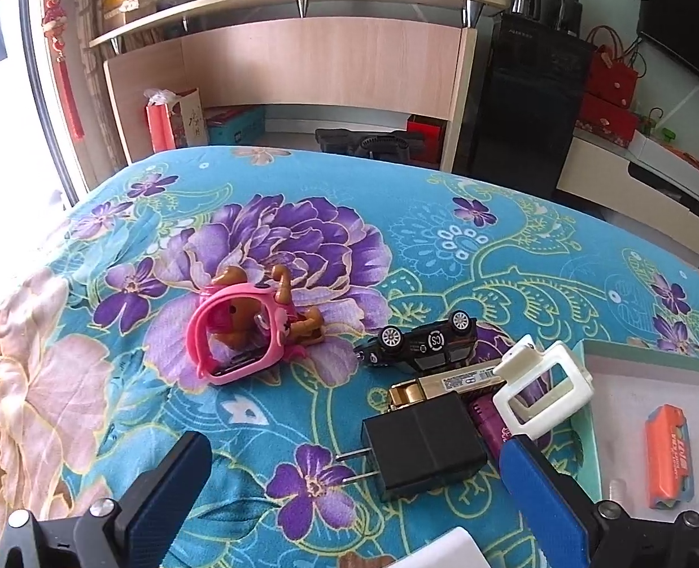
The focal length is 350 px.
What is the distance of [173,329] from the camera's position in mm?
215

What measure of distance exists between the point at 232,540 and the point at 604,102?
1.59 m

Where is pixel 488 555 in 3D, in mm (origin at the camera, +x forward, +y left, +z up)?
(119, -69, -129)

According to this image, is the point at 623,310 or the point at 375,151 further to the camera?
the point at 375,151

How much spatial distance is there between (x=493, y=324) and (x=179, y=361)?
0.21 metres

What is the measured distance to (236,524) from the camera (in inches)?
5.07

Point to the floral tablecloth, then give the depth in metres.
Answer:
(65, 443), 0.144 metres

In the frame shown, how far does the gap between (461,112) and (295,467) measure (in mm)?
919

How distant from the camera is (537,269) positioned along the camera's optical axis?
0.27m

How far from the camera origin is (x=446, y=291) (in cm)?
24.5

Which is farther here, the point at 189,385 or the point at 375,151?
the point at 375,151

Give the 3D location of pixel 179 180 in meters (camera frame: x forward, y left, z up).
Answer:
(0.369, 0.201, 0.129)

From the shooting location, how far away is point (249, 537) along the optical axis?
124 mm

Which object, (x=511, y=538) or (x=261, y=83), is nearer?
(x=511, y=538)

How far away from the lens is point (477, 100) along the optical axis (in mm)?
1153

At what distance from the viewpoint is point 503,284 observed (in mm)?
254

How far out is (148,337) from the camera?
20.9 cm

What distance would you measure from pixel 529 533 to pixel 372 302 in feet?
0.58
